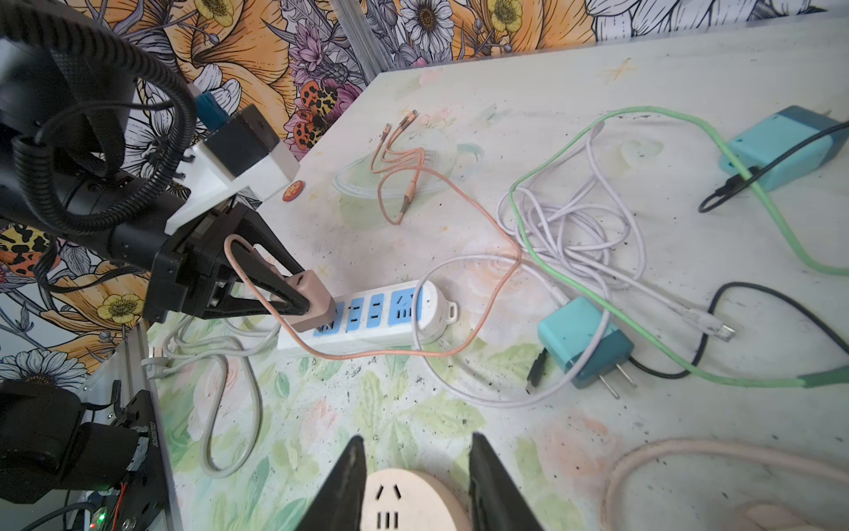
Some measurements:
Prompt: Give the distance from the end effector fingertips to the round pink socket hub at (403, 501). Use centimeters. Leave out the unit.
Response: 13.0

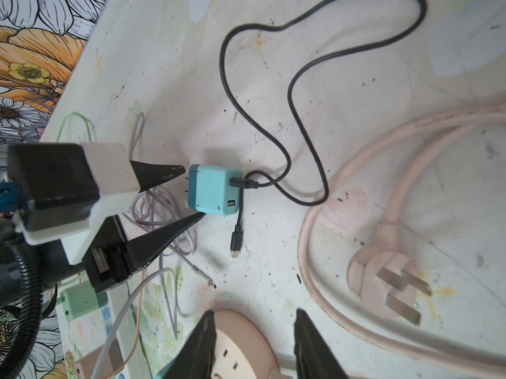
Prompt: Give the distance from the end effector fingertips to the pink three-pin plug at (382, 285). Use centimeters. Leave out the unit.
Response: 7.8

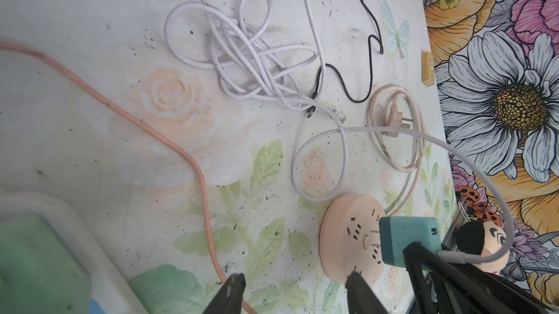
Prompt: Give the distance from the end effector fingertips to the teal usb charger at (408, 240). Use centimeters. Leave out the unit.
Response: 13.6

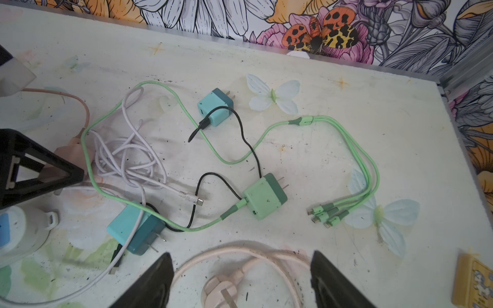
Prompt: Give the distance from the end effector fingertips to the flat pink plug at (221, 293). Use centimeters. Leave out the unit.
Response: 11.0

